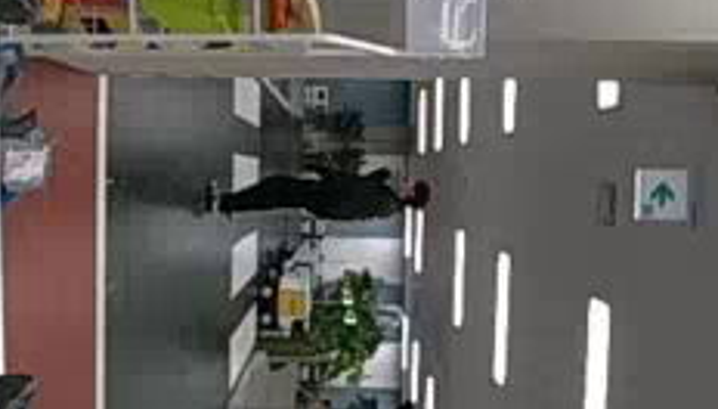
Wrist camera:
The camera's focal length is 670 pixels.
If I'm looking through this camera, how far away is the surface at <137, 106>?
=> 3770 mm
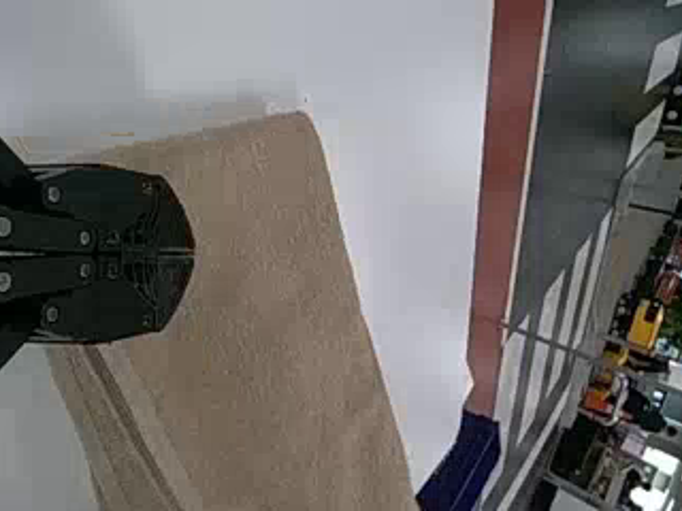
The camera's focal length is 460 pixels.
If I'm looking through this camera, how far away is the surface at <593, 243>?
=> 5707 mm
